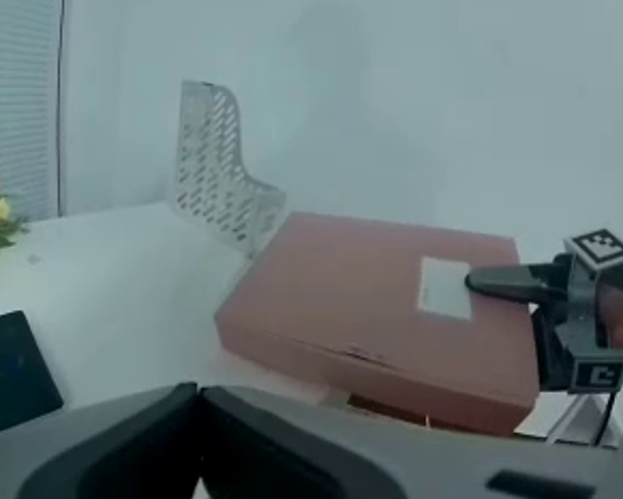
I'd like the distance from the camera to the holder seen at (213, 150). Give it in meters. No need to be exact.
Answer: The camera is 0.61 meters from the holder seen at (213, 150).
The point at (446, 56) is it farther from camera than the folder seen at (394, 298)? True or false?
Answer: True.
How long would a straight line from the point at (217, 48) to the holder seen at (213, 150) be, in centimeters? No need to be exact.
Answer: approx 50 centimeters
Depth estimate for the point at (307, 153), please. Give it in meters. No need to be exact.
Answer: About 0.96 meters from the camera.
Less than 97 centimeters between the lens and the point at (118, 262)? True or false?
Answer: True.
